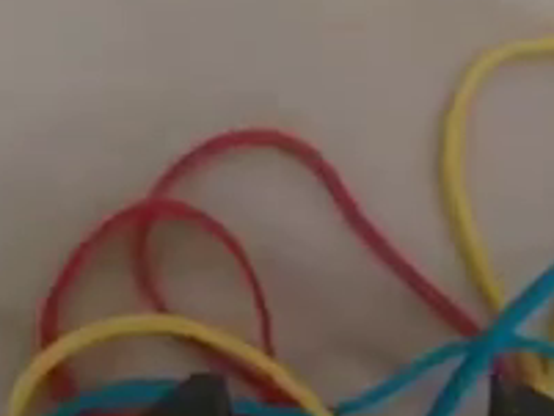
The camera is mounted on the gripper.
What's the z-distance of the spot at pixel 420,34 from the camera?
about 13.9 centimetres

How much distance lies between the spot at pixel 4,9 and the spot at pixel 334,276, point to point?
about 6.1 centimetres

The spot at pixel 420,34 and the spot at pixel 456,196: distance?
about 2.6 centimetres

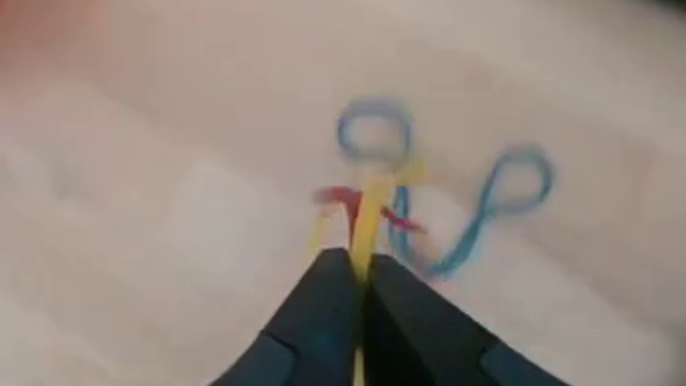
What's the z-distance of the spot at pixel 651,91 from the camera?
about 28.7 centimetres

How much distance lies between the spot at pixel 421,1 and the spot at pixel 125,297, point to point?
about 18.4 centimetres

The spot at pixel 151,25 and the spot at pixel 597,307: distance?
about 22.7 centimetres

